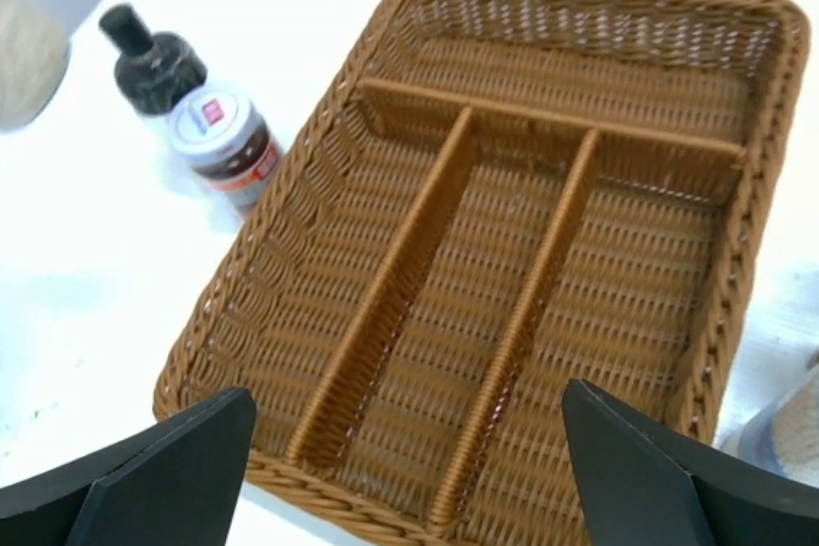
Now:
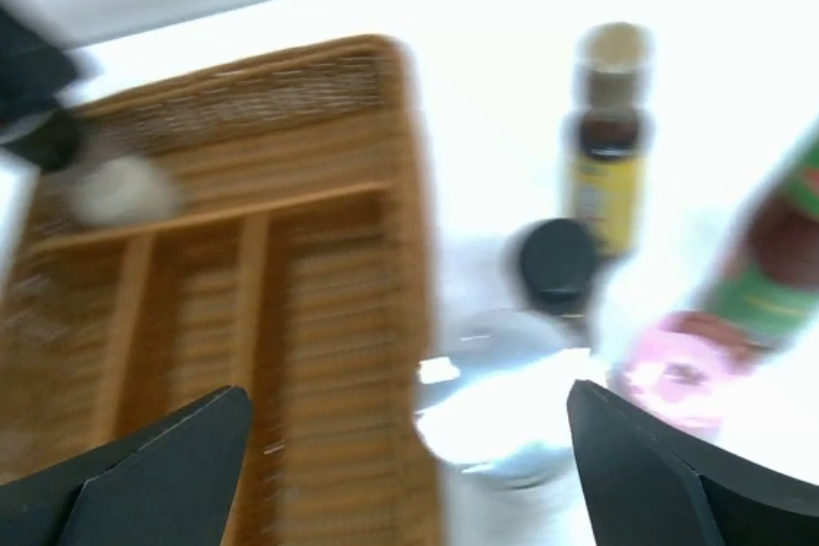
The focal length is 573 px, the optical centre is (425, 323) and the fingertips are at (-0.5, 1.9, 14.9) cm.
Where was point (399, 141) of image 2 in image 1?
[765, 113]
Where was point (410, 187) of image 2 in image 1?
[766, 163]
